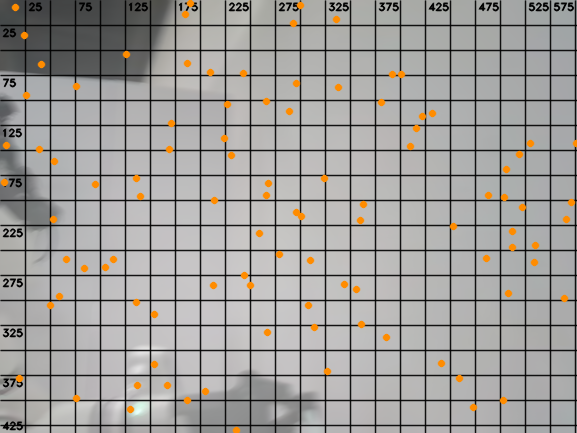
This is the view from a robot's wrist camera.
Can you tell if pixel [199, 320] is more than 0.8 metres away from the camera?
yep
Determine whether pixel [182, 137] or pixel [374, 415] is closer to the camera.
The nearer one is pixel [374, 415].
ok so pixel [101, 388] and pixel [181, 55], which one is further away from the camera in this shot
I think pixel [181, 55].
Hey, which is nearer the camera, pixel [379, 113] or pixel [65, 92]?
It looks like pixel [379, 113] is nearer.
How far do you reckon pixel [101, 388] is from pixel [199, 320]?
Roughly 0.33 metres in a straight line.
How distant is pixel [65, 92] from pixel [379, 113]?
Around 1.09 metres, point to point.
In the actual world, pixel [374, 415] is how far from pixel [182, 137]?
approx 1.10 metres
